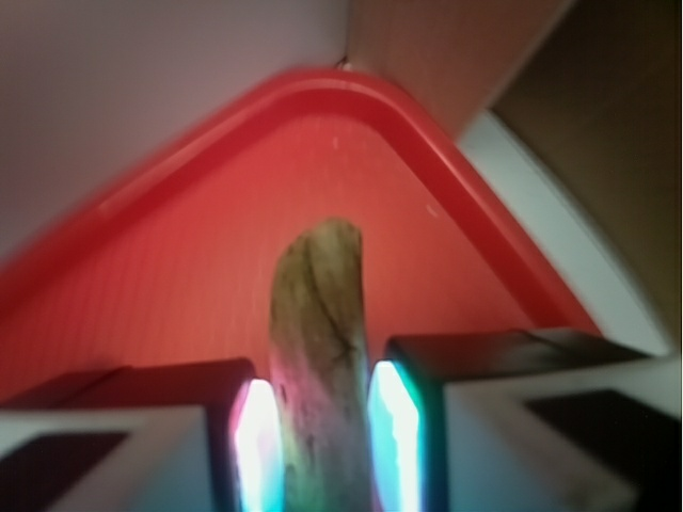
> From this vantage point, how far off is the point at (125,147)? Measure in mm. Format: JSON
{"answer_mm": 143}
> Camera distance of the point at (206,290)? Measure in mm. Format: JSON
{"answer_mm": 160}
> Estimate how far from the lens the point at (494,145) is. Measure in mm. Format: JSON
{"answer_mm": 179}
